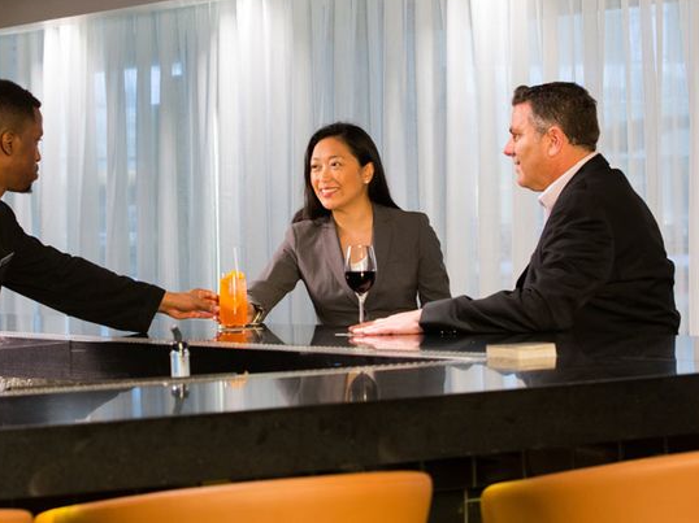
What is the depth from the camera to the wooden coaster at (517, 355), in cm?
431.3
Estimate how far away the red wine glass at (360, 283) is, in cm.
583.9
